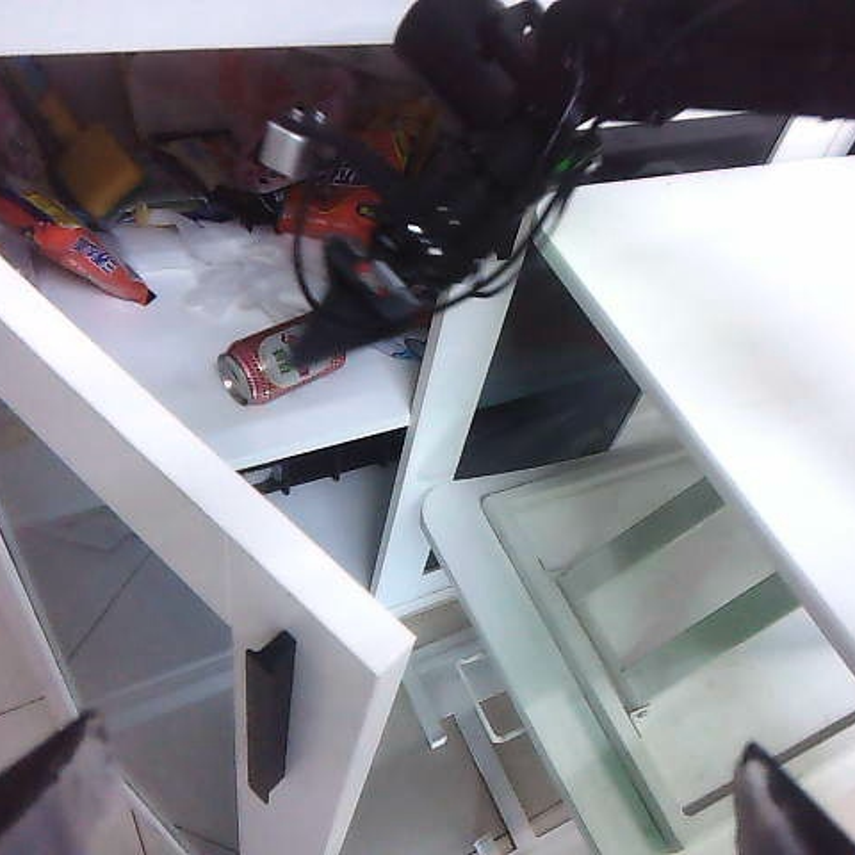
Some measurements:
[request] Is the target, the handle at (271, 663), left or right of where the fingers are?
[reply] left
[request] Is the gripper going to be short of the handle at (271, 663) even after moving 4 inches in the direction it points?
[reply] yep
